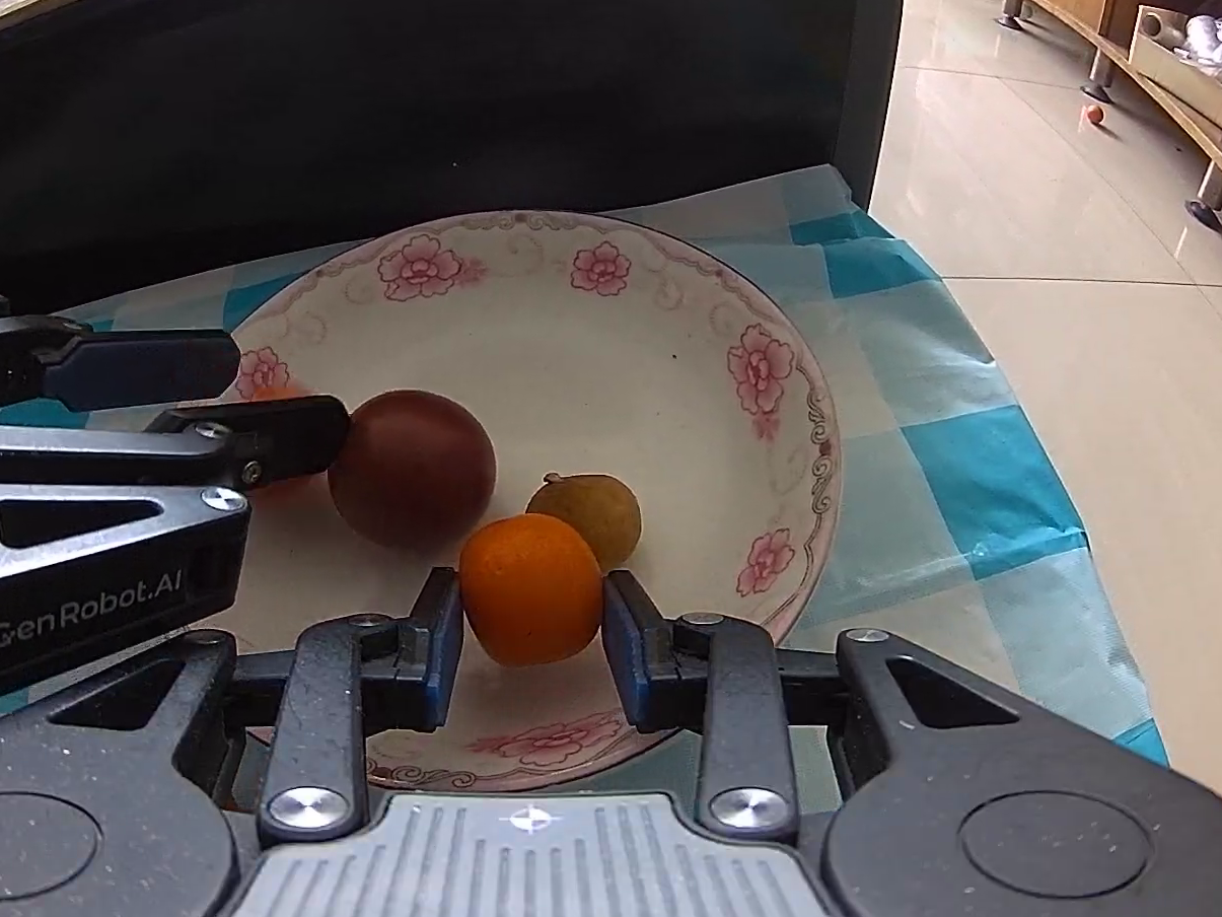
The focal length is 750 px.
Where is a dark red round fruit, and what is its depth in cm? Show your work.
Pixel: (416, 470)
Edges: (383, 546), (445, 397)
Size in the image = √((445 − 383)² + (546 − 397)²) = 161 px
True size ≈ 3.8 cm
Distance from the camera = focal length × true size ÷ size in the image = 750 × 3.8 ÷ 161 = 17.7 cm
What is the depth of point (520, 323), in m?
0.243
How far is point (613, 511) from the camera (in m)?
0.177
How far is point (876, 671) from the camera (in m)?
0.078
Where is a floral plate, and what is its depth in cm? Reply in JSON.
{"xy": [601, 346], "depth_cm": 23.4}
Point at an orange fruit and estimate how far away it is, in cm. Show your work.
Pixel: (528, 575)
Edges: (514, 517), (550, 661)
Size in the image = √((550 − 514)² + (661 − 517)²) = 148 px
True size ≈ 2.8 cm
Distance from the camera = focal length × true size ÷ size in the image = 750 × 2.8 ÷ 148 = 14.2 cm
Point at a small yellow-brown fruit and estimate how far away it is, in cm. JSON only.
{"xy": [590, 502], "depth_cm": 17.6}
